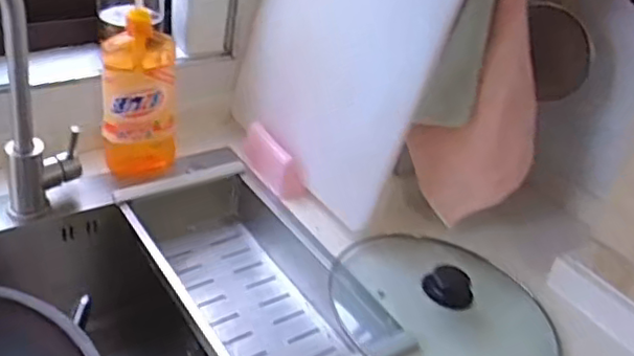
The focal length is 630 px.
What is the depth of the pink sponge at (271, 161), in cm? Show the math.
Endpoints: (246, 131), (306, 194)
Actual span ≈ 13.0 cm
Apparent span = √((306 − 246)² + (194 − 131)²) = 87 px
Distance from the camera = focal length × actual span ÷ apparent span = 630 × 13.0 ÷ 87 = 94.1 cm
